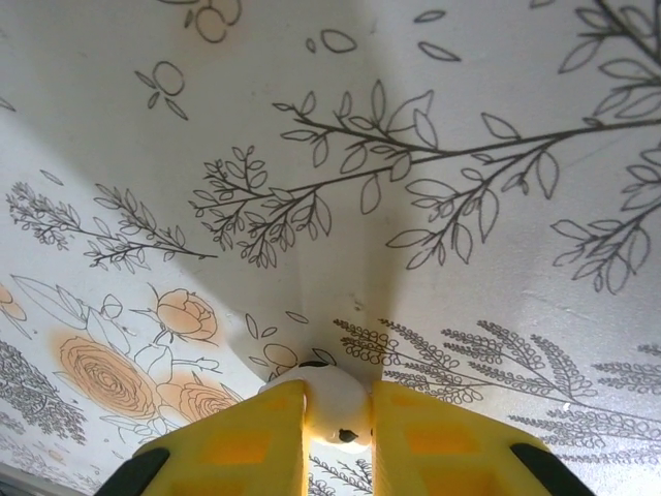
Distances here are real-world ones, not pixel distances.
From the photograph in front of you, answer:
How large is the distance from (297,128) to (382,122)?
0.014 metres

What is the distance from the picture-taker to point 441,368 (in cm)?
8.3

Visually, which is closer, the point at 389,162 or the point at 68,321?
the point at 389,162

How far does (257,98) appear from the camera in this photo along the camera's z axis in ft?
0.213

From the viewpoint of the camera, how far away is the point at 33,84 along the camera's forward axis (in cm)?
7.8

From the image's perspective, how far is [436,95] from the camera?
5.6 centimetres

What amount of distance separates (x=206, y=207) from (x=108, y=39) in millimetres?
33

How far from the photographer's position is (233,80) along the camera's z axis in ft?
0.212

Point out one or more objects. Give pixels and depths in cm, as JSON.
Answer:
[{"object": "small white earbud", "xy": [337, 405], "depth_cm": 8.6}]

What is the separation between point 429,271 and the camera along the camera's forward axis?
0.072m

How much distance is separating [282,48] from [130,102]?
3.3 centimetres

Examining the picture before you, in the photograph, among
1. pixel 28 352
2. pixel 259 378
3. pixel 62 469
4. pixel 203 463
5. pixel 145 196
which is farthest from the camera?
pixel 62 469

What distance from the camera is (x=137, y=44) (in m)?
0.067

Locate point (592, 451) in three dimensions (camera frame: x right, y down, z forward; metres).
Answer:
(0.053, 0.042, 0.082)

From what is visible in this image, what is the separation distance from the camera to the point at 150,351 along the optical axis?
0.116 metres

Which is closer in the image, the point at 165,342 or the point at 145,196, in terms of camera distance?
the point at 145,196

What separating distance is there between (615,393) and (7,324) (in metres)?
0.175

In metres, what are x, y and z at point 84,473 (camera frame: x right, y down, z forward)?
(-0.122, 0.110, 0.195)
